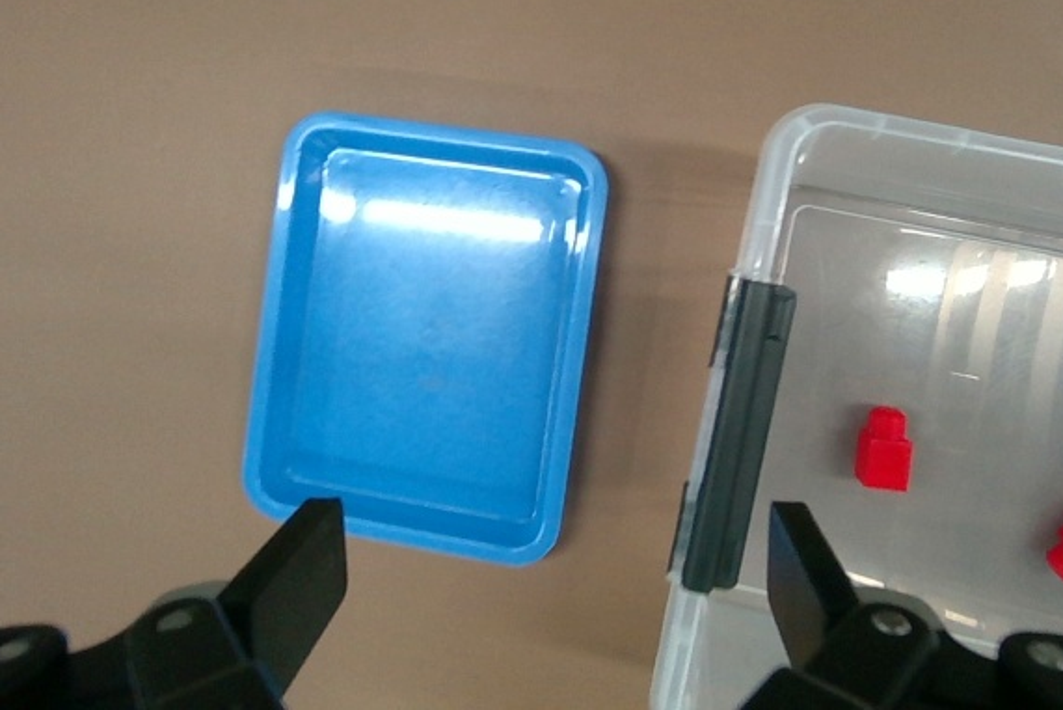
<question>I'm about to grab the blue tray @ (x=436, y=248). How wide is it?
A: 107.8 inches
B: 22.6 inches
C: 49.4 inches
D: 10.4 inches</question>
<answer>D</answer>
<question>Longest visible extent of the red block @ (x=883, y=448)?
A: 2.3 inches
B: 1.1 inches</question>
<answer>A</answer>
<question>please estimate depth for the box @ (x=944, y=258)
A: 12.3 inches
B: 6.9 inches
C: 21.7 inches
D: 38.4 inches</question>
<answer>C</answer>
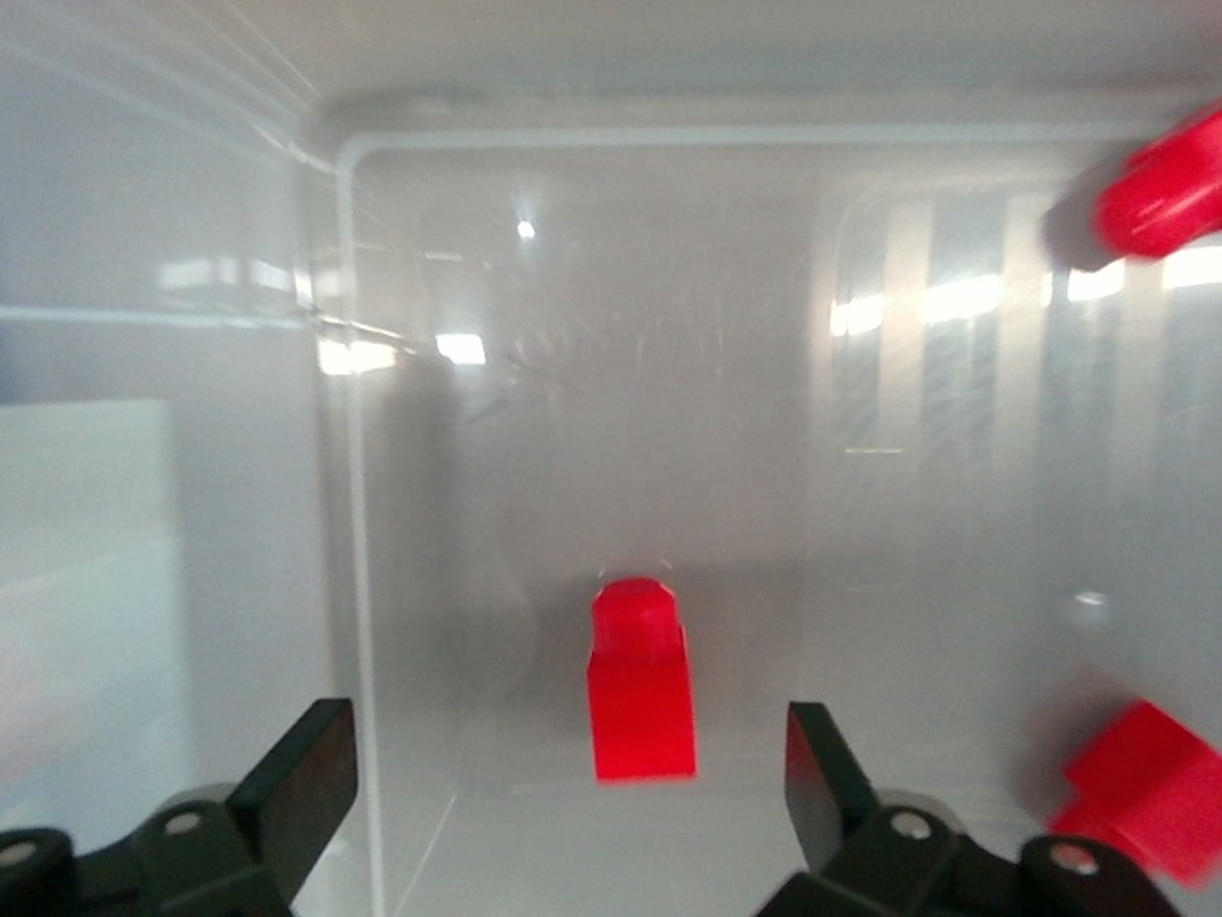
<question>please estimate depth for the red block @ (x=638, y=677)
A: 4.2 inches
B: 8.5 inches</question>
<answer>B</answer>
